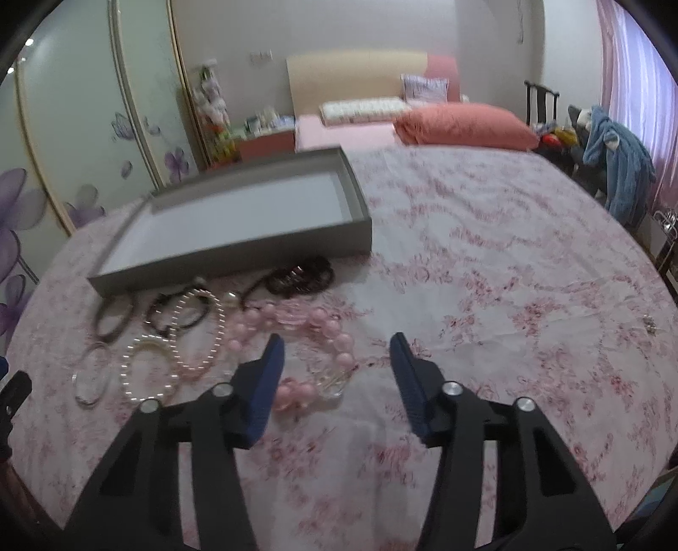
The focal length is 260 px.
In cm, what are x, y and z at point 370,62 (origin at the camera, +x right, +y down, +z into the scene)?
(26.9, -175.3, 159.0)

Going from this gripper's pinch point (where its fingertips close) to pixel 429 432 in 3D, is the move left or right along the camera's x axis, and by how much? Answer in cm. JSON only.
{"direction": "right", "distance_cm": 2.6}

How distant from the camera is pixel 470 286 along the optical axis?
18.8 cm

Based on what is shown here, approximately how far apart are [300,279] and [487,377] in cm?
15.5

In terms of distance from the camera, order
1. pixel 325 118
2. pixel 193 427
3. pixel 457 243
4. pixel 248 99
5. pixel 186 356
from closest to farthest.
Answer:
pixel 193 427 < pixel 186 356 < pixel 457 243 < pixel 325 118 < pixel 248 99

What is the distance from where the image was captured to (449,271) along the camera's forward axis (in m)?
0.201

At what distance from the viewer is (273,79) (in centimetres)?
165.8

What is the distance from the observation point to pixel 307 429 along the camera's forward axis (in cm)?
12.9

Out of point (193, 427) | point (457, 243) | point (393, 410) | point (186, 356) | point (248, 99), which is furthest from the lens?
point (248, 99)

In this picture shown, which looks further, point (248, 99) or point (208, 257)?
point (248, 99)

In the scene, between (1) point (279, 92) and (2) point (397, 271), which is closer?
(2) point (397, 271)

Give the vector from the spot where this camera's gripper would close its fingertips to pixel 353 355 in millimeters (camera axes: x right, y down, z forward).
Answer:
(9, 13, 30)

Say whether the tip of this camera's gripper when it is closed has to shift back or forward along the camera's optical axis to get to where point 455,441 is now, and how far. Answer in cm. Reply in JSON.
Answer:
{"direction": "back", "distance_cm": 7.6}

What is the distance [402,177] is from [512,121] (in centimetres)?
121.0

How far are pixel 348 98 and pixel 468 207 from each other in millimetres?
2075

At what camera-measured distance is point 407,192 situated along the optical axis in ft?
0.978

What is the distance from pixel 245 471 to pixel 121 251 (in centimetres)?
33.2

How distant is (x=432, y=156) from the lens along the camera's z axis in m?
0.386

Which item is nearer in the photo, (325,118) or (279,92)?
(325,118)

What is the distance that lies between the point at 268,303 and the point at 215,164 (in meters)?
2.211

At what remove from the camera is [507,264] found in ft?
0.655

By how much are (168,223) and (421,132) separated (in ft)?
3.702

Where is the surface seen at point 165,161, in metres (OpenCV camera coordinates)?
(-1.186, -0.795, 1.381)

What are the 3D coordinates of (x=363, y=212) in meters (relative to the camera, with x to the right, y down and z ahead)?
(0.024, -0.057, 0.231)

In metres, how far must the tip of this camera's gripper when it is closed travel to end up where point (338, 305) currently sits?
0.062

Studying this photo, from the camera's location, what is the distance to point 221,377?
6.10 inches

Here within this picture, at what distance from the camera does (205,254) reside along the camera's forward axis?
0.201 meters
